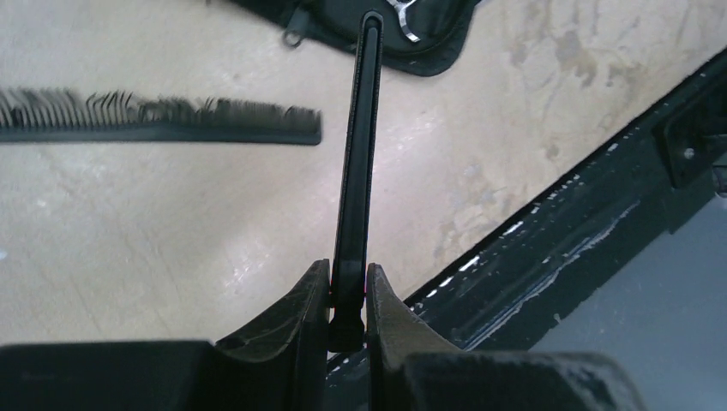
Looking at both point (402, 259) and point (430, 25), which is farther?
point (402, 259)

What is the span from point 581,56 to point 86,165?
1.082 ft

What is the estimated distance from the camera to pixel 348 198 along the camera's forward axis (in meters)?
0.124

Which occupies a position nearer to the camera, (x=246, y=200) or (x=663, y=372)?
(x=246, y=200)

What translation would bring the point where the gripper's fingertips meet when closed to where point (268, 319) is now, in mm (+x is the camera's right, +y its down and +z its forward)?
(-16, 2, -62)

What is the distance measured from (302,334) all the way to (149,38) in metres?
0.178

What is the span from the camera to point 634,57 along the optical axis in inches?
11.57

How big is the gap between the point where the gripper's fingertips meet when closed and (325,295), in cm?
4.0

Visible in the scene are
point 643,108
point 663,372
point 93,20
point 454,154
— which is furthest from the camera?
point 663,372

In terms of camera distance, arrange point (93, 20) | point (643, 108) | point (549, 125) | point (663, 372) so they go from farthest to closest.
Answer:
1. point (663, 372)
2. point (643, 108)
3. point (549, 125)
4. point (93, 20)

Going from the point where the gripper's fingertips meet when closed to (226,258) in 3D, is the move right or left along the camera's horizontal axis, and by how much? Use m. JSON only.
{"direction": "left", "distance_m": 0.077}

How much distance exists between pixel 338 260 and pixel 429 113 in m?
0.149

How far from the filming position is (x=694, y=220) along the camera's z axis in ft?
1.194

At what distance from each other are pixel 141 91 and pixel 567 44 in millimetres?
281

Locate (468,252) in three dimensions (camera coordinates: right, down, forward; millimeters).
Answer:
(76, 33, 281)

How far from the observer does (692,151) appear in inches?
13.01

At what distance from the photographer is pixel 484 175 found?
27.0 centimetres

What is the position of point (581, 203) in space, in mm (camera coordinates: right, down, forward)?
(178, -4, 306)

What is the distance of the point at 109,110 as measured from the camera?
7.10 inches

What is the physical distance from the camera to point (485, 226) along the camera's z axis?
0.281 metres

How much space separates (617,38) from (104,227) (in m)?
0.373

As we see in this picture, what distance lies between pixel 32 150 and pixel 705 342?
605mm

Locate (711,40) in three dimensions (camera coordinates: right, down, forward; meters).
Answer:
(0.299, -0.147, 0.319)

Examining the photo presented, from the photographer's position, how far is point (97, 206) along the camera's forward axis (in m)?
0.189

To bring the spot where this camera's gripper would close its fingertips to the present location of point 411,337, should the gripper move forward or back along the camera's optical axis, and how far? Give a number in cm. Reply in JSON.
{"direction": "back", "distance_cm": 7.3}

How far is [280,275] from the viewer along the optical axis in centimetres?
23.3

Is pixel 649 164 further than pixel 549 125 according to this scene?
Yes
